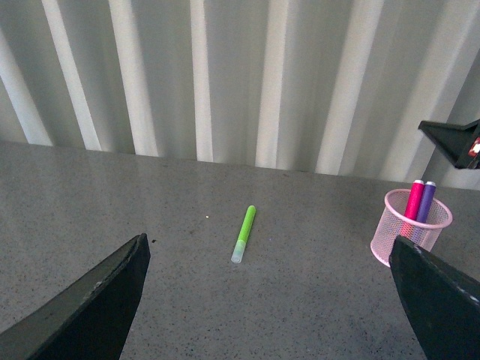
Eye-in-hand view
How far ahead of the fingertips, along the approach axis, is the cup? Give it in mm.

Approximately 246 mm

How long is a straight line from the fingertips to the purple pen? Give it in mm.

Approximately 392 mm

How far left or right should I steer the arm to line up with the cup? Give it in mm.

Right 226 mm

